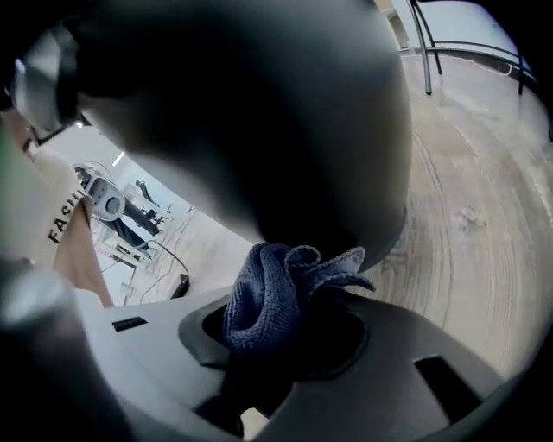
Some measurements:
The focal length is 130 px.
Estimate the camera's range to the spot at (198, 252). No need to be exact. Answer in a sentence.
From the lens, the spot at (198, 252) is about 41 centimetres away.
Which of the spot at (266, 269) and the spot at (171, 272) is at the greater distance from the camera? Answer in a sentence.
Between the spot at (266, 269) and the spot at (171, 272), the more distant from the lens is the spot at (171, 272).
Distance, the spot at (238, 300) to the spot at (171, 272)? No need to be exact. Answer in a sentence.
The real-world distance between the spot at (238, 300) and the spot at (171, 272) is approximately 66 centimetres.
